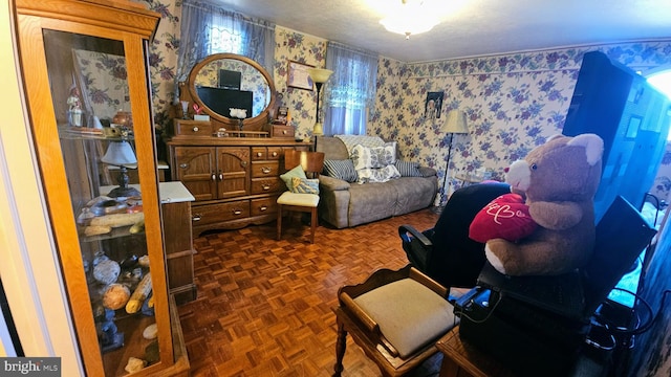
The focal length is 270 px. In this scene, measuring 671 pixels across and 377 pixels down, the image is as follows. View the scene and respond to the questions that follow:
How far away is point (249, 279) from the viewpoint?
6.67ft

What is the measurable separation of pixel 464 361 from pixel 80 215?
1.31m

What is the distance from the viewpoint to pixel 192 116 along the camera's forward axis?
2.55m

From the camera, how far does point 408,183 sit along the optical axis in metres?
3.59

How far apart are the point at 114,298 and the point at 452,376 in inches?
50.3

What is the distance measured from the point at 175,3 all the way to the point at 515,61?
3780 mm

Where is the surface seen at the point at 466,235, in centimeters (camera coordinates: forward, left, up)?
(132, -64, -23)

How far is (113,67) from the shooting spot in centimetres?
91

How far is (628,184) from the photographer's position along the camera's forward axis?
44.4 inches

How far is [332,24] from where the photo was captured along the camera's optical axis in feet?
9.09

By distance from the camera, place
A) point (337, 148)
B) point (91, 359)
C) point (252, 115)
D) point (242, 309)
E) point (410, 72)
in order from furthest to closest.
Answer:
point (410, 72) → point (337, 148) → point (252, 115) → point (242, 309) → point (91, 359)

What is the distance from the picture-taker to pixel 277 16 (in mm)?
2695

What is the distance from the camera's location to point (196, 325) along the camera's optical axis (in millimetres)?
1579

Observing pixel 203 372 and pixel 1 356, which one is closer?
pixel 1 356

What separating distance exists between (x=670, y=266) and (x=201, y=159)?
2780 millimetres

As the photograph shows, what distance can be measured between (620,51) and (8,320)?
4.59 meters

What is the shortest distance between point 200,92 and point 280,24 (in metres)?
1.18

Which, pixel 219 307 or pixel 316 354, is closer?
pixel 316 354

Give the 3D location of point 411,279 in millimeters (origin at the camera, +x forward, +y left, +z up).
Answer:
(1294, -368, -439)

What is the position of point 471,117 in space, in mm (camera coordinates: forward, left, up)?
(3750, -1907, 994)

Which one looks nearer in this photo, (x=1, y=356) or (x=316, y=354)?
(x=1, y=356)

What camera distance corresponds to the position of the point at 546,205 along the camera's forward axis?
2.06 feet

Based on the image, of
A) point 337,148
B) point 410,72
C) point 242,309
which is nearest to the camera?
point 242,309
